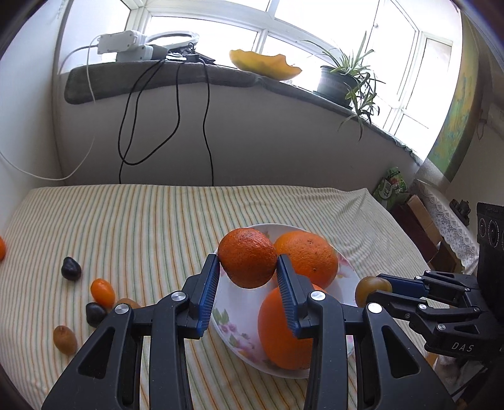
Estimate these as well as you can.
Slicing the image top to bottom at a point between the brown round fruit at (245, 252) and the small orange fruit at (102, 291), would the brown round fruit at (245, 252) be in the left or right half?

right

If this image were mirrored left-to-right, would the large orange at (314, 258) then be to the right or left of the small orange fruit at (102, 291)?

left

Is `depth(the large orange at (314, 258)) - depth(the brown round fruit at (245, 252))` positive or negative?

positive

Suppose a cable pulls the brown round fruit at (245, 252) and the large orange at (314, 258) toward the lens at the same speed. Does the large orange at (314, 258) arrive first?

no

